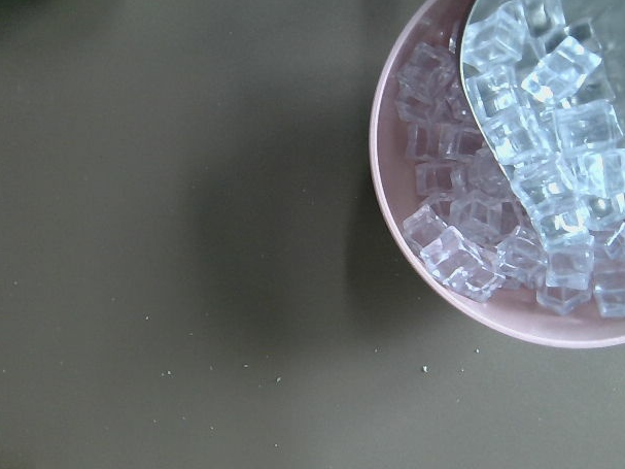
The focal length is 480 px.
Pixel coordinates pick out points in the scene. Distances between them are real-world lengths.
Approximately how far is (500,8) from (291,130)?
148 millimetres

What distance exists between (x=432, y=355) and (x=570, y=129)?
16.6 cm

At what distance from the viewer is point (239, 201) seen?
0.326 meters

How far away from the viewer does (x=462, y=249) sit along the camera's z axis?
253mm

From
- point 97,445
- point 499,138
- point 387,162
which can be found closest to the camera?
point 499,138

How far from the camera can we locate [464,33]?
22.5 cm

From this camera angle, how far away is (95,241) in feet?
1.059

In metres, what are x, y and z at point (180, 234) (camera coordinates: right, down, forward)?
(-0.090, 0.000, 0.324)

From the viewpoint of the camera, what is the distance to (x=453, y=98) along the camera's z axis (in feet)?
0.901

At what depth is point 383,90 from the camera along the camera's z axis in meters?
0.232

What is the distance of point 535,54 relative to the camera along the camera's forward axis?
0.784ft

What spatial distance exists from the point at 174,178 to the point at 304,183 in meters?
0.089

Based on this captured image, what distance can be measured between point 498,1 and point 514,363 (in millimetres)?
226

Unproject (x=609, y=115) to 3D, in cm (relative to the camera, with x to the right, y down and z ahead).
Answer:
(14.7, -5.9, 23.6)

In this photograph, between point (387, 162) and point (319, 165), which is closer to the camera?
point (387, 162)

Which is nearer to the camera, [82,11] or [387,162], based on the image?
[387,162]

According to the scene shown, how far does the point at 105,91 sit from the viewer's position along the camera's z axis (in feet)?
1.072

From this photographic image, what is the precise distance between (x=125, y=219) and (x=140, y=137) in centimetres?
5.7

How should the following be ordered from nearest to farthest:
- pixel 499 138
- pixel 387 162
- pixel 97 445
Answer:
1. pixel 499 138
2. pixel 387 162
3. pixel 97 445

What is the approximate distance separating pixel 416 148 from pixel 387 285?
0.304 feet

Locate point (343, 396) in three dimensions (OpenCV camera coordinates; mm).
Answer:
(21, 109, 322)

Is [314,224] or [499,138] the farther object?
[314,224]

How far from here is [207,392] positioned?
32.1 centimetres
